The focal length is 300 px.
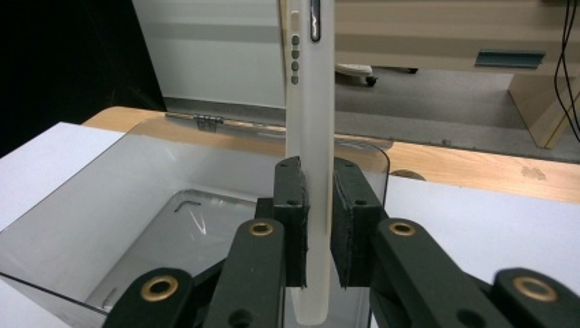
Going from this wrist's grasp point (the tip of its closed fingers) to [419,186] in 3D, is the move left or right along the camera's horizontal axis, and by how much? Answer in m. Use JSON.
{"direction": "right", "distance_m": 0.135}

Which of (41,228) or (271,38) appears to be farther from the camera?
(271,38)

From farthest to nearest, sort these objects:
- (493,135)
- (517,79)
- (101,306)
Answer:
(517,79) > (493,135) > (101,306)

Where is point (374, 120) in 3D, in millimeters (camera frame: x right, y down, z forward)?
(431, -217, 1511)

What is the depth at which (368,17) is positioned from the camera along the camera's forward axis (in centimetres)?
117.3

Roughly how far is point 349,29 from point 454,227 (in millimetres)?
1130

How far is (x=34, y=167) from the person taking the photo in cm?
40.2

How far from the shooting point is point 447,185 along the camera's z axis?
32.8cm

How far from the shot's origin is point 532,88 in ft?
4.579

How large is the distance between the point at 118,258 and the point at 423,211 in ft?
0.996

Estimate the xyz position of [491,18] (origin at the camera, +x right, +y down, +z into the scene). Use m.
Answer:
(0.720, -0.517, 1.049)

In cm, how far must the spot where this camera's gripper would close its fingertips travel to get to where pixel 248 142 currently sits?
17.3

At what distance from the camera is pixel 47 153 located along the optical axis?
0.424 meters

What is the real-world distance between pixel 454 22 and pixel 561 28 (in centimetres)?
32.8

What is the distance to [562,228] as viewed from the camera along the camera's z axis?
0.275 m

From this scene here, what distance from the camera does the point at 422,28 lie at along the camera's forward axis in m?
1.140

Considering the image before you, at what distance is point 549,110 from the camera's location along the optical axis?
1.243 m

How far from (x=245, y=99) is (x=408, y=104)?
0.877 m

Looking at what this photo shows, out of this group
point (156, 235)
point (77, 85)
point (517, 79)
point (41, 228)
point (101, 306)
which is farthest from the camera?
point (517, 79)

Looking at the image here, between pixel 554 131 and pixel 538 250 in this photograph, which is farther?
pixel 554 131

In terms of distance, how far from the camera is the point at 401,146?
0.415 metres

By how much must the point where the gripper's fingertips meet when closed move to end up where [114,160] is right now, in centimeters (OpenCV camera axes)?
(-16.1, -0.9, 14.5)

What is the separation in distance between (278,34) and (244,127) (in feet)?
3.804

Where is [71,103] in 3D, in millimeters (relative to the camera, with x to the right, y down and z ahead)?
(-852, -237, 1155)

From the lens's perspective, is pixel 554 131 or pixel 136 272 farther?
pixel 554 131

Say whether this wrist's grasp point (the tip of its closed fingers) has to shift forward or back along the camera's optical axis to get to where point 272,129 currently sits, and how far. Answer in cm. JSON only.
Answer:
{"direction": "forward", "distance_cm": 14.8}

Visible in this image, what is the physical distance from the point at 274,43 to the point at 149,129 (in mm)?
1161
